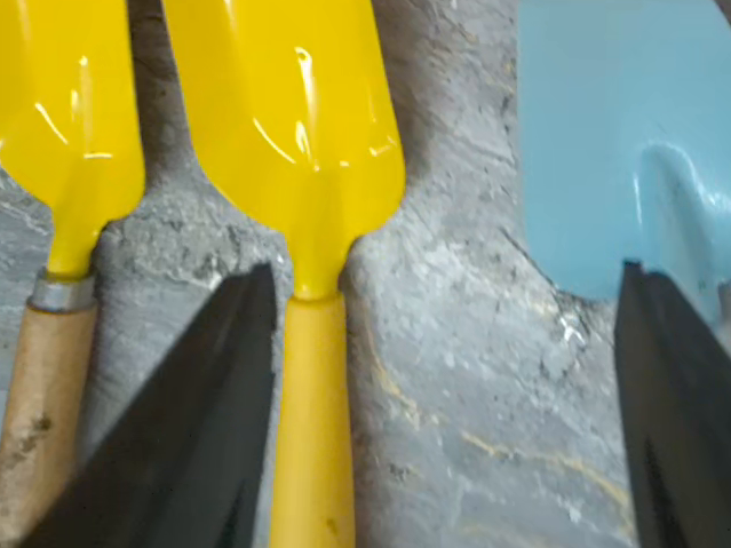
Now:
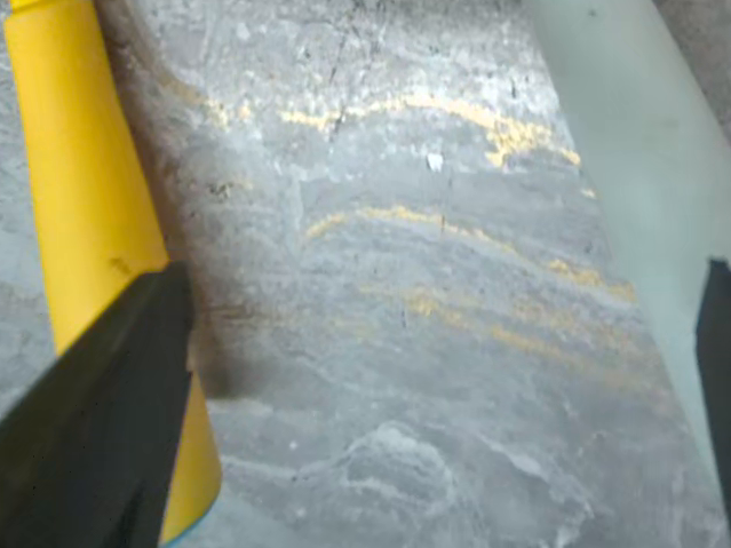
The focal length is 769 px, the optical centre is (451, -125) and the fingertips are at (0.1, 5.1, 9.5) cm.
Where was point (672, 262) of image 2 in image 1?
out of view
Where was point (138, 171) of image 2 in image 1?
[349, 445]
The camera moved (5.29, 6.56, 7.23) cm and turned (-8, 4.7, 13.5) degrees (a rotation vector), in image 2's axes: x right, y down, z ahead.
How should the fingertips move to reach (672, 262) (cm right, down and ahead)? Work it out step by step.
Same point in image 1: out of view, so can't triangulate
Estimated depth ≈ 11.7 cm
Right of the camera ≈ 3.4 cm
Down from the camera ≈ 5.5 cm
From the fingertips = (right, down, depth) - fingertips = (3.4, 5.5, 11.7) - (0.1, 5.1, 9.5) = (3.3, 0.4, 2.2) cm
Is that point where the fingertips would close? no
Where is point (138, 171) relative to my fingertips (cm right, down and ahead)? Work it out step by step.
Same point in image 1: (349, 445)
Lens distortion: small
With the camera's turn undone = (349, 445) rotated by (8, -4.7, -13.5) degrees = (410, 311)
Disparity in x = 410 - 138 = 272 px
Pixels from centre = 410 - 451 = -41 px
Depth = (focal length * move right - pixels from centre * move ahead) / disparity = (769 * 5.29 - (-41) * 7.23) / 272 = (4068.01 - (-296.43)) / 272 = 4364.44 / 272 = 16.0 cm
Right of the camera ≈ -6.5 cm
Down from the camera ≈ 5.8 cm
From the fingertips = (right, down, depth) - fingertips = (-6.5, 5.8, 16.0) - (0.1, 5.1, 9.5) = (-6.6, 0.7, 6.5) cm
Is that point where the fingertips would close? no
